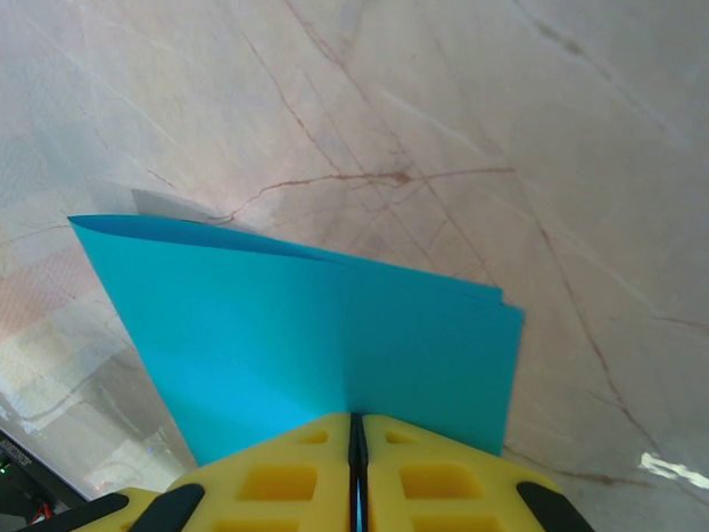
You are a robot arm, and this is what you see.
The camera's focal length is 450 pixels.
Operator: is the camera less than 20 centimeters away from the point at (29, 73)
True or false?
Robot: true
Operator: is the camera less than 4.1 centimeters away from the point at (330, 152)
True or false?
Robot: false
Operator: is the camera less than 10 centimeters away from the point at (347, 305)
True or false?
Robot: true
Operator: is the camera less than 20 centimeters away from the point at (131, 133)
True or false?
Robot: true
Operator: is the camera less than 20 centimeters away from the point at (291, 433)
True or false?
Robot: true
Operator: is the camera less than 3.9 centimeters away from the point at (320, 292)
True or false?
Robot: false
